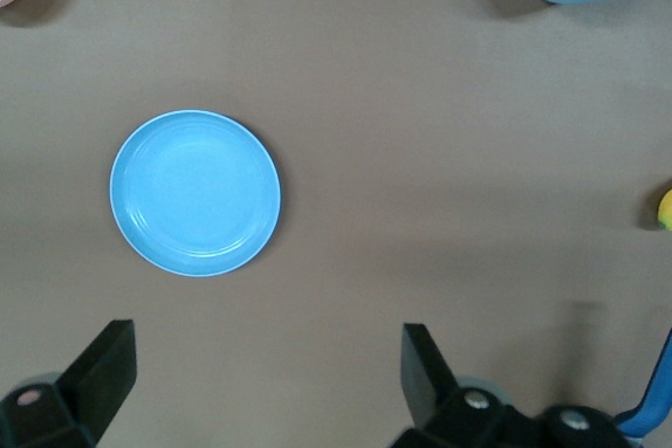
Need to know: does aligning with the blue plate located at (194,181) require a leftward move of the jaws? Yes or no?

Yes.

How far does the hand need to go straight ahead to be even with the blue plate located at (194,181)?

About 38 cm.

